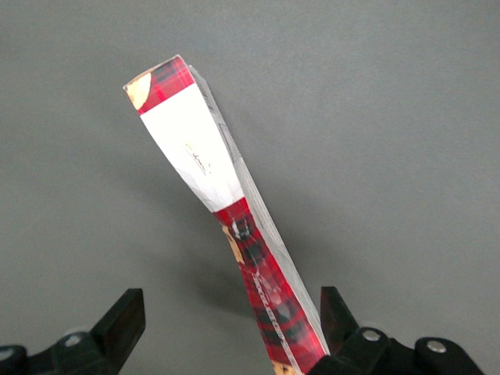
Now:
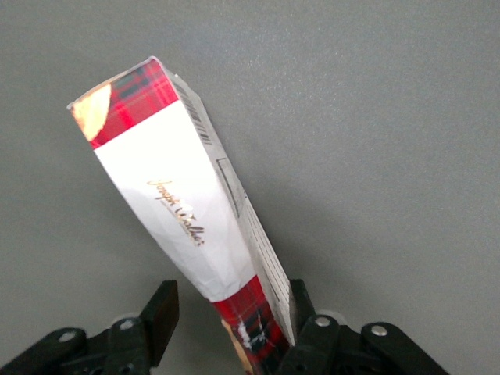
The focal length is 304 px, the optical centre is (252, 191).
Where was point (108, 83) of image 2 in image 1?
[149, 72]
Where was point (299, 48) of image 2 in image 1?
[280, 43]
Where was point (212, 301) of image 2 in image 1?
[214, 213]
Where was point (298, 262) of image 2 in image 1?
[280, 207]
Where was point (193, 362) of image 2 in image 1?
[201, 283]
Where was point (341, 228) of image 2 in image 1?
[311, 181]
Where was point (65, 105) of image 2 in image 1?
[104, 86]
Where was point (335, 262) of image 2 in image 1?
[307, 207]
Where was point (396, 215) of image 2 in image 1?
[353, 171]
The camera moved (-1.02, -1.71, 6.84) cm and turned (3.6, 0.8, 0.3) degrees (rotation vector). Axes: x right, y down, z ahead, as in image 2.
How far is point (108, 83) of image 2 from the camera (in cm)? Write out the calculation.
In image 1: (149, 72)
Lens distortion: small
Without the rotation = (149, 72) rotated by (-3.6, -0.8, -0.3) degrees = (146, 94)
Parallax in x = 146 - 108 = 38 px
Pixels from centre = 146 - 252 = -106 px
Depth = (focal length · move right - pixels from centre · move ahead) / parallax = (304 · (-1.02) - (-106) · 6.84) / 38 = (-310.08 - (-725.04)) / 38 = 414.96 / 38 = 10.9 cm
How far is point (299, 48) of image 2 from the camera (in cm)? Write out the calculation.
In image 1: (280, 43)
Lens distortion: small
Without the rotation = (280, 43) rotated by (-3.6, -0.8, -0.3) degrees = (274, 66)
Parallax in x = 274 - 299 = -25 px
Pixels from centre = 274 - 252 = 22 px
Depth = (focal length · move right - pixels from centre · move ahead) / parallax = (304 · (-1.02) - 22 · 6.84) / (-25) = (-310.08 - 150.48) / (-25) = -460.56 / (-25) = 18.4 cm
